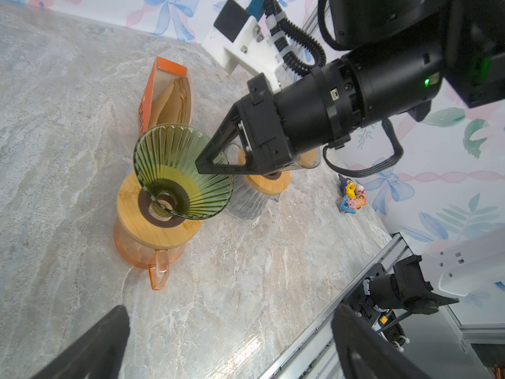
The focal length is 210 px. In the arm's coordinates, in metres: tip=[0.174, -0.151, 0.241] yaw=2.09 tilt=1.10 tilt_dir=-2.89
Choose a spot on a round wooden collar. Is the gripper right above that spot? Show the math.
Round wooden collar: pixel (163, 238)
Spot straight below the gripper: (147, 332)
Error right in the picture ≈ -0.014 m, ignoring height (the point only appears right of the landing spot because of the viewpoint)
Error up in the picture ≈ 0.078 m
Picture right, in the arm's axes = (cos(yaw), sin(yaw)) = (cos(2.09), sin(2.09)) = (-0.496, 0.868)
Picture up, in the arm's axes = (-sin(yaw), cos(yaw)) = (-0.868, -0.496)
Move = error right × picture right + error up × picture up = -0.014 × (-0.496, 0.868) + 0.078 × (-0.868, -0.496) = (-0.061, -0.051) m
New position = tip + move = (0.174, -0.151) + (-0.061, -0.051) = (0.113, -0.202) m
Length of the move = √((-0.061)² + (-0.051)²) = 0.080 m
Lined up (within 0.02 m)? 0.080 ≥ 0.02, so no
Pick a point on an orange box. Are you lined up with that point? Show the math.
Orange box: pixel (165, 105)
Spot straight below the gripper: (147, 332)
Error right in the picture ≈ -0.042 m, ignoring height (the point only appears right of the landing spot because of the viewpoint)
Error up in the picture ≈ 0.306 m
Picture right, in the arm's axes = (cos(yaw), sin(yaw)) = (cos(2.09), sin(2.09)) = (-0.496, 0.868)
Picture up, in the arm's axes = (-sin(yaw), cos(yaw)) = (-0.868, -0.496)
Move = error right × picture right + error up × picture up = -0.042 × (-0.496, 0.868) + 0.306 × (-0.868, -0.496) = (-0.245, -0.188) m
New position = tip + move = (0.174, -0.151) + (-0.245, -0.188) = (-0.071, -0.339) m
Length of the move = √((-0.245)² + (-0.188)²) = 0.309 m
Lined up (within 0.02 m)? 0.309 ≥ 0.02, so no
